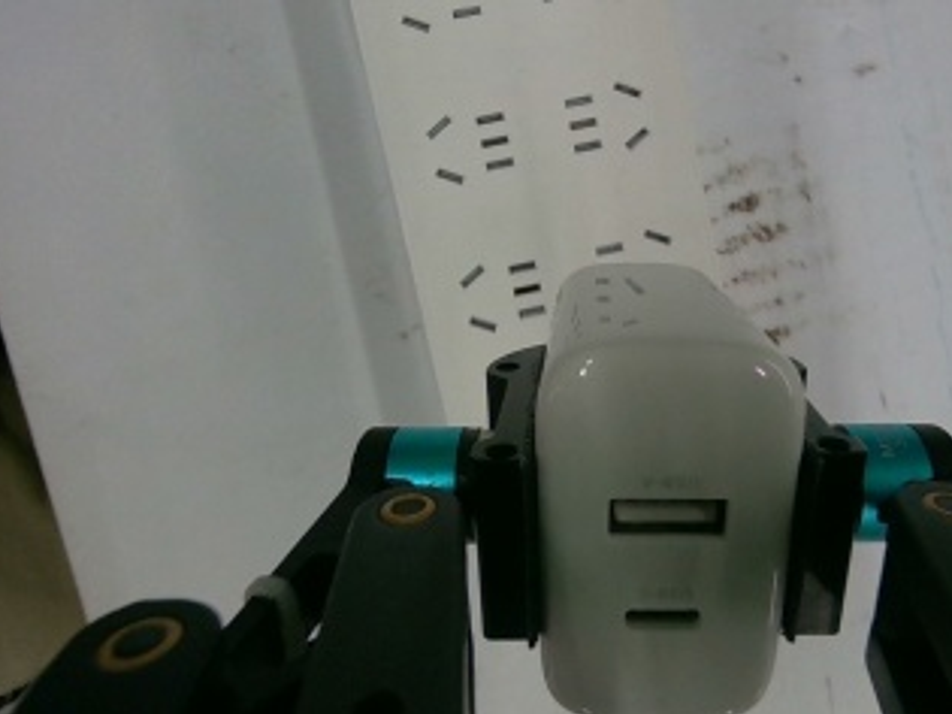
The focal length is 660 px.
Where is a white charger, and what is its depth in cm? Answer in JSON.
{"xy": [672, 406], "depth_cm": 7.4}
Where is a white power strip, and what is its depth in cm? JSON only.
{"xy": [533, 116], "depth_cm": 18.3}
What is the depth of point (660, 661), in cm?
8.3
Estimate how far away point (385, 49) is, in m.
0.179
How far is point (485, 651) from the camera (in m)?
0.222
